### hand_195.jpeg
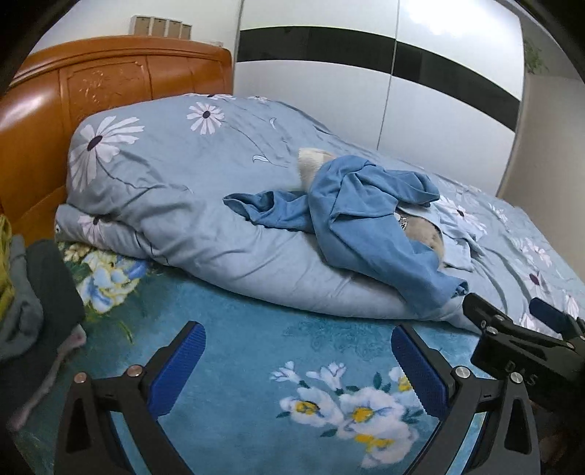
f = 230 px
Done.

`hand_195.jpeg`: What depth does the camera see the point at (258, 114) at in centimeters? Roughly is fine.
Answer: About 71 centimeters.
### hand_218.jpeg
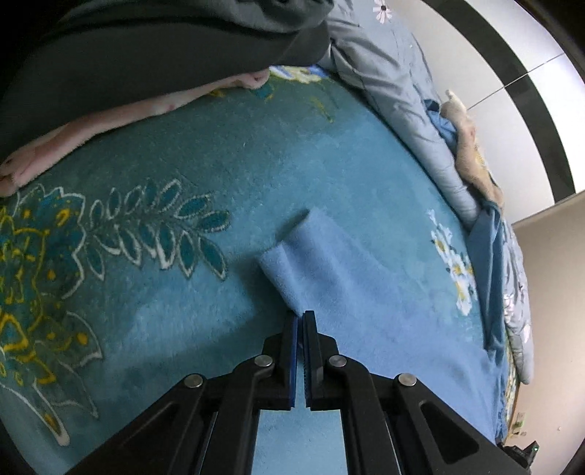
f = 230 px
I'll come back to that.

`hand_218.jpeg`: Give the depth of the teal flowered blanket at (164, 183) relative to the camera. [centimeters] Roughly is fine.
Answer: About 12 centimeters.
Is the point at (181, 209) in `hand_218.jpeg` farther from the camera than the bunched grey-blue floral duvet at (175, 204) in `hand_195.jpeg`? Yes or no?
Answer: No.
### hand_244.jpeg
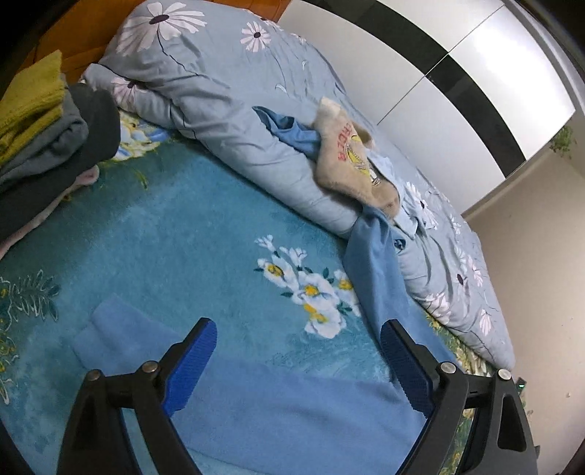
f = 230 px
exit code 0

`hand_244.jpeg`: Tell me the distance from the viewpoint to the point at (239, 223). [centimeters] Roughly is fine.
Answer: About 33 centimeters.
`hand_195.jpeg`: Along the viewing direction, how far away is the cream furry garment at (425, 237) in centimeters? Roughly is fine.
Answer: About 30 centimeters.
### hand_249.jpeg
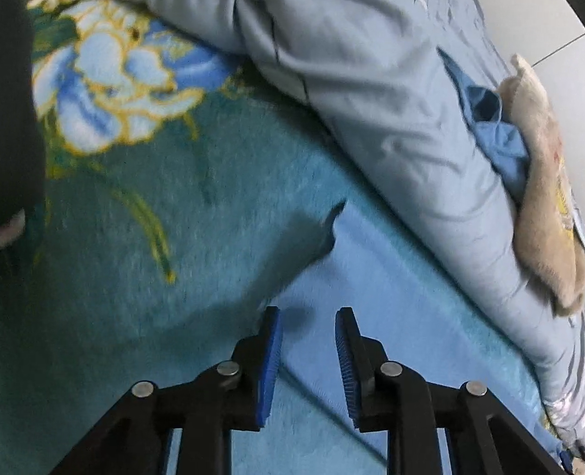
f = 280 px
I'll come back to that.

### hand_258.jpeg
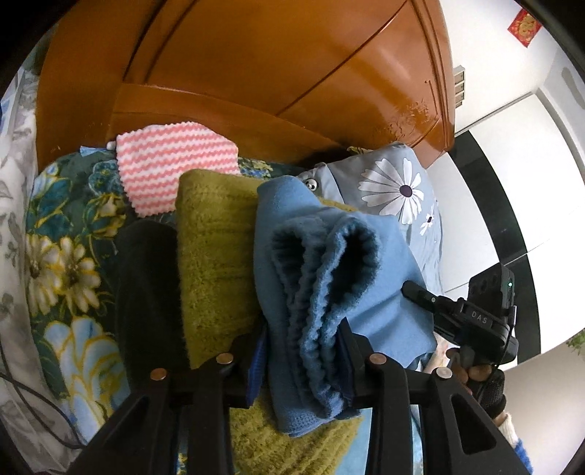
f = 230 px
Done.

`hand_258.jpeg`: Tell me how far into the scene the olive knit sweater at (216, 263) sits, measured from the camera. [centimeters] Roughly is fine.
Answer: About 12 centimeters.
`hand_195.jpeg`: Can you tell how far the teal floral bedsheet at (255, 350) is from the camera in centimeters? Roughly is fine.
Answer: About 25 centimeters.
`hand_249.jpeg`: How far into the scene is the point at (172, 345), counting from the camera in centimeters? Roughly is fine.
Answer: About 12 centimeters.
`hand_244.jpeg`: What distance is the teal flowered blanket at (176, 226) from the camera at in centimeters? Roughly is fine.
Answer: About 27 centimeters.
